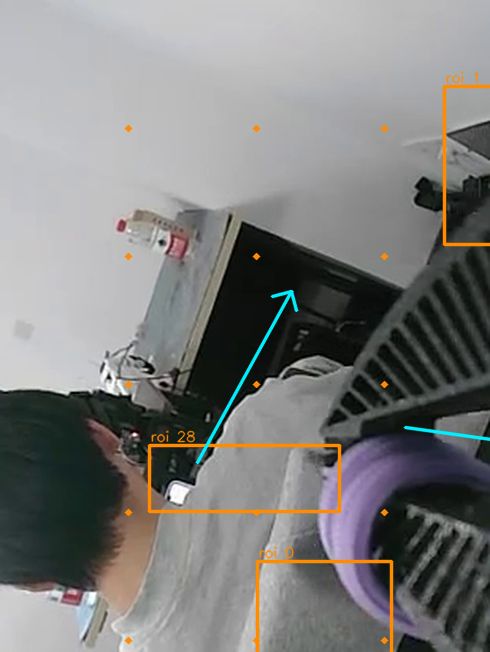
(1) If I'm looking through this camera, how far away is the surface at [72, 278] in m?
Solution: roughly 2.00 m
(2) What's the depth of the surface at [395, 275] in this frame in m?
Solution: roughly 2.02 m
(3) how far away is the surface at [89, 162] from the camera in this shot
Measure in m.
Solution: roughly 1.84 m
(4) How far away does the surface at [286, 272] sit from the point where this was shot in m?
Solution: roughly 2.04 m
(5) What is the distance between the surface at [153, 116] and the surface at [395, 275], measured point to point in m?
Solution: roughly 0.77 m
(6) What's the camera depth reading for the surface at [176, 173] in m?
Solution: roughly 1.85 m
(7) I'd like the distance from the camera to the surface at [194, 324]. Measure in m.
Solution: roughly 1.72 m
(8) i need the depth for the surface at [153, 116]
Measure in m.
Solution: roughly 1.79 m
